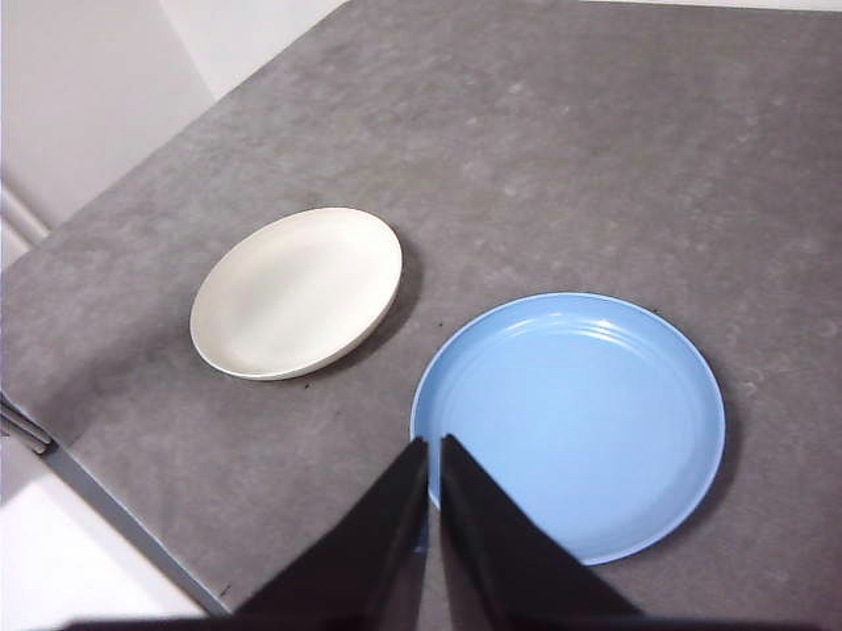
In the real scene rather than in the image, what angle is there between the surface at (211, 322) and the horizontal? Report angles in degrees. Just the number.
40

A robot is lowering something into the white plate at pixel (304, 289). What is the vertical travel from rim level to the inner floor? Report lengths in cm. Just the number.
2.3

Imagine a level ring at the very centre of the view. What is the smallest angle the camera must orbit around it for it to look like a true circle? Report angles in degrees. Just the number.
42

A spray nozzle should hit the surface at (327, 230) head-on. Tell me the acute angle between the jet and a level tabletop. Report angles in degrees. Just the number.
59

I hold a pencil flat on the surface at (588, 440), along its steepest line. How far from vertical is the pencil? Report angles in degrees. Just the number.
88

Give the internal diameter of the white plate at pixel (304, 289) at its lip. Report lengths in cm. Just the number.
18.8

